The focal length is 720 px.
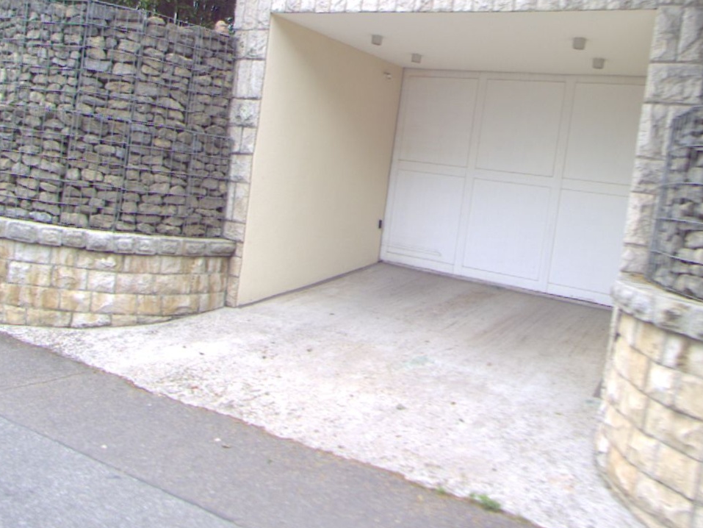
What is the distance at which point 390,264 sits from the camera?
9.62 metres

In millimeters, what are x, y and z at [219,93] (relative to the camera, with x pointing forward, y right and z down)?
(7497, -1343, -1679)

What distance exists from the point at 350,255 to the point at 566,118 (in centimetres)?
305

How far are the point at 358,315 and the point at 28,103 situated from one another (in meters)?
3.69

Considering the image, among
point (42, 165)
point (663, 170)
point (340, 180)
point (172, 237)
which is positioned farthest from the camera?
point (340, 180)

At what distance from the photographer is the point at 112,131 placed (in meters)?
6.82

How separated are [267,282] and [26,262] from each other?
2.35 meters

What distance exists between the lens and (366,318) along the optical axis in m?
7.37

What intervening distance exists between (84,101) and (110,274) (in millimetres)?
1558

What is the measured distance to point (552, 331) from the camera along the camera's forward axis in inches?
279

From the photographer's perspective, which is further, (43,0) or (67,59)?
(43,0)

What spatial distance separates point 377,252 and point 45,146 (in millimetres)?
4282

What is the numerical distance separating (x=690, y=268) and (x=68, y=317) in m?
5.30

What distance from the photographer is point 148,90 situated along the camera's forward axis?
7.03m

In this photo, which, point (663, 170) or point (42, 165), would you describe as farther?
point (42, 165)

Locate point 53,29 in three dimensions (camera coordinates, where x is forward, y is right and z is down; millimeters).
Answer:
(6859, -2729, -2079)

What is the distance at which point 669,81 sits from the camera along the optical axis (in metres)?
5.04

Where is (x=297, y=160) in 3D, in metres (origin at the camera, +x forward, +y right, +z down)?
(8.01, -0.59, -1.10)

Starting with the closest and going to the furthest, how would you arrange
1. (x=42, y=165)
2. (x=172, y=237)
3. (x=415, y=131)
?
(x=42, y=165), (x=172, y=237), (x=415, y=131)

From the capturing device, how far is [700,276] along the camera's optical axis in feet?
12.2

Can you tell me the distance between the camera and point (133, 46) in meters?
6.91

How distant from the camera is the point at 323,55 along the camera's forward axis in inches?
317

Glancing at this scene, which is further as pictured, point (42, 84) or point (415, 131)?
point (415, 131)
